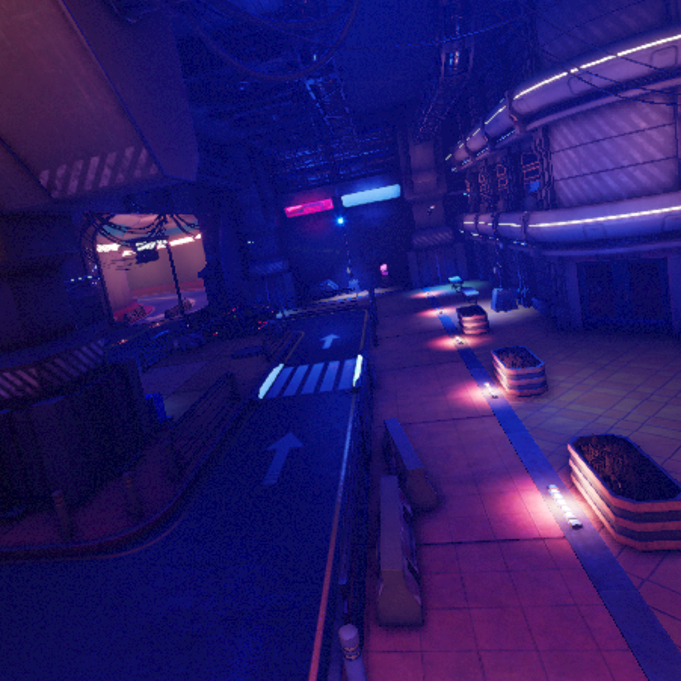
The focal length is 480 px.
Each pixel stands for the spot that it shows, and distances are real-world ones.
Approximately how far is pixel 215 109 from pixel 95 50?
12.9 metres

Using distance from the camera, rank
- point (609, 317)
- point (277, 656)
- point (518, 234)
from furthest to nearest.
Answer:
point (518, 234), point (609, 317), point (277, 656)

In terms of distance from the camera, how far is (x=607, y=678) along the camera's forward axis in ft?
20.3

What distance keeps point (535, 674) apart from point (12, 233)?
13223mm

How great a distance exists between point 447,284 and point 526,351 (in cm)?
2045

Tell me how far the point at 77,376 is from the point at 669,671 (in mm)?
13286

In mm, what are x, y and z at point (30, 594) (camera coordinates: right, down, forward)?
(-5970, 4834, 9121)

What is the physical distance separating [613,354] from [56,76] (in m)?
16.9

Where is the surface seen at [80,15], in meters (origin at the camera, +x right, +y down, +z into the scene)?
(-4.45, -5.57, 7.43)

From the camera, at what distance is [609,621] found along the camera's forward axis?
6910 millimetres

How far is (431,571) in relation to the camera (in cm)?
815

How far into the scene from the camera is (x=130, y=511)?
11.2 m

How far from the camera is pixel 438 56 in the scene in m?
17.4

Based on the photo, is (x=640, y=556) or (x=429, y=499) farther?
(x=429, y=499)

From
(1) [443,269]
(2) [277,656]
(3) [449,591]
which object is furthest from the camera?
(1) [443,269]

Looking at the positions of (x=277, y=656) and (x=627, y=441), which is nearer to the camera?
(x=277, y=656)

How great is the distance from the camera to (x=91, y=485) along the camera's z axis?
12.2m

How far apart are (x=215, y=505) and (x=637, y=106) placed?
55.4ft

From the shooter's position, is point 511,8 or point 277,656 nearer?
point 277,656

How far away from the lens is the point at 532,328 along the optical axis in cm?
2077

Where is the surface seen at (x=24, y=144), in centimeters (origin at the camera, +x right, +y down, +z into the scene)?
(-658, -410, 913)

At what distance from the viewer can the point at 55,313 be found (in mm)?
13023

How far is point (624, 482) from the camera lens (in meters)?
8.31
